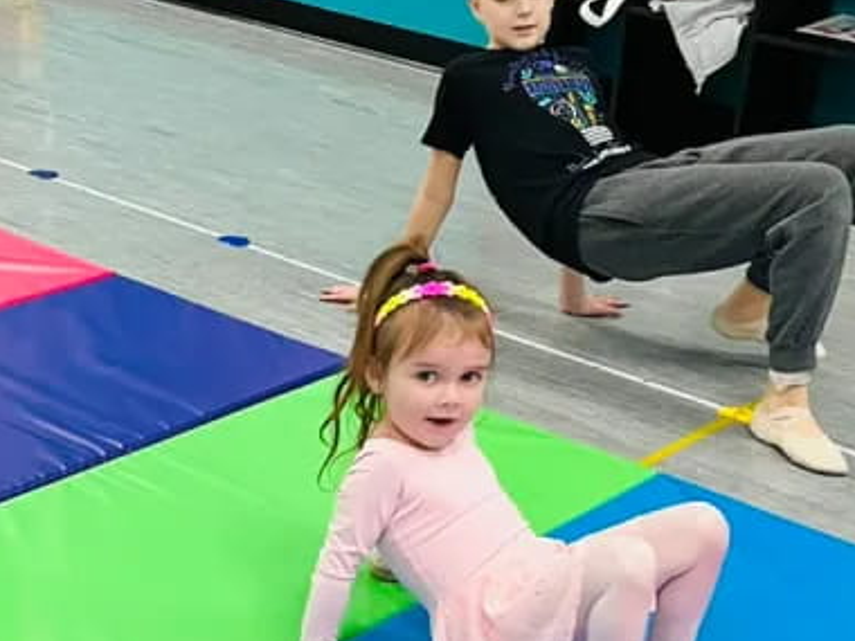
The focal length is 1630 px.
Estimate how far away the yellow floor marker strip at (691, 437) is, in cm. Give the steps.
Endpoints: (641, 460), (752, 407)
Physical size ≈ 22.6 cm
Size in the image = sqrt((752 - 641)^2 + (460 - 407)^2) = 123 px
Depth = focal length * physical size / size in the image = 1630 * 22.6 / 123 = 299.5 cm
